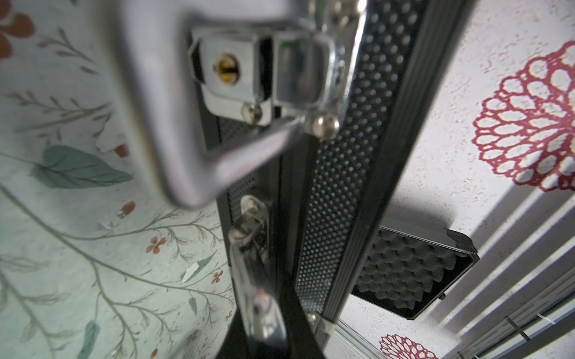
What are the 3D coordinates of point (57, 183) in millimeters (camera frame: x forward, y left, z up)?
(78, 84, -2)

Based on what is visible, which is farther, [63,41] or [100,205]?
[100,205]

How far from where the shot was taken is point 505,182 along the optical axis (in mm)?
348

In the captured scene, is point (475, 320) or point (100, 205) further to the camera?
point (475, 320)

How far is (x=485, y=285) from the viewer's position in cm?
43.6

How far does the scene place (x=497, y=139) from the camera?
1.090 feet

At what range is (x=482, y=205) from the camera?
1.253 ft

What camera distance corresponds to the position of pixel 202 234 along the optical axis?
0.496 feet

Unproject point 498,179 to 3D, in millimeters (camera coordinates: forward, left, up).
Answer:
(352, -395, -2)

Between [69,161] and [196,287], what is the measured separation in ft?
0.41

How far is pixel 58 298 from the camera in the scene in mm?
92

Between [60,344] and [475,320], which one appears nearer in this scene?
[60,344]

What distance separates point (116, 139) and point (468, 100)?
0.48 meters

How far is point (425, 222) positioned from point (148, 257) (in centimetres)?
54.6

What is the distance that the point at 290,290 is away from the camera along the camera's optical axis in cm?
8.4

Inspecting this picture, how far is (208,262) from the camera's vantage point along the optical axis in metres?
0.17

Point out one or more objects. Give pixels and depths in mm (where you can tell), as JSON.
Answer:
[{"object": "blurred silver fitting", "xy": [264, 310], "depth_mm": 58}, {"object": "handle", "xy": [183, 149]}]

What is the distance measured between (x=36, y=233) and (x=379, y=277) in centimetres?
62.3
